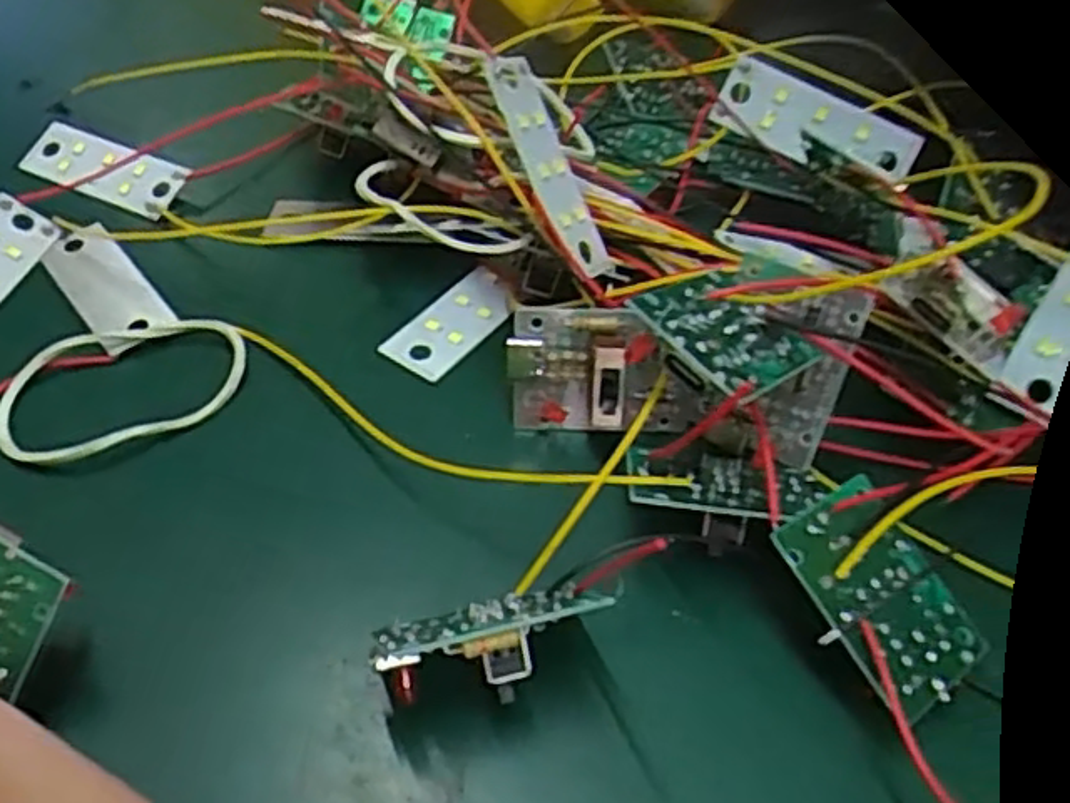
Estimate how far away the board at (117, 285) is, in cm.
22.9
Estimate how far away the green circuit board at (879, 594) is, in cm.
16.5
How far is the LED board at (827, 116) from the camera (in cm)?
24.2
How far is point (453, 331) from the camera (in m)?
0.225
